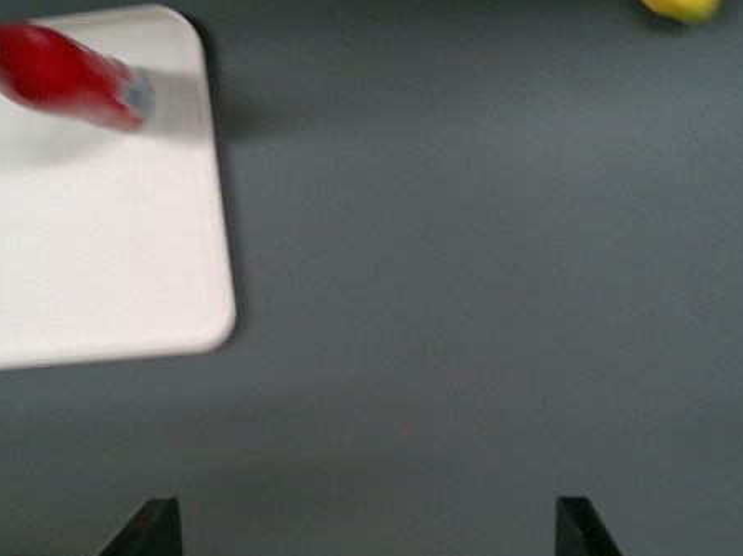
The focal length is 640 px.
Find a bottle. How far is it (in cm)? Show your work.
Location: (35, 65)
Edges: (15, 99), (48, 29)
Span in pixels = sqrt((48 - 15)^2 + (99 - 29)^2) = 77 px
Real span ≈ 4.8 cm
Depth = focal length * real span / span in pixels = 640 * 4.8 / 77 = 39.9 cm
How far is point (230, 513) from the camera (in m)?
0.54
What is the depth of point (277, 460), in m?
0.53
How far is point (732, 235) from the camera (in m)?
0.49
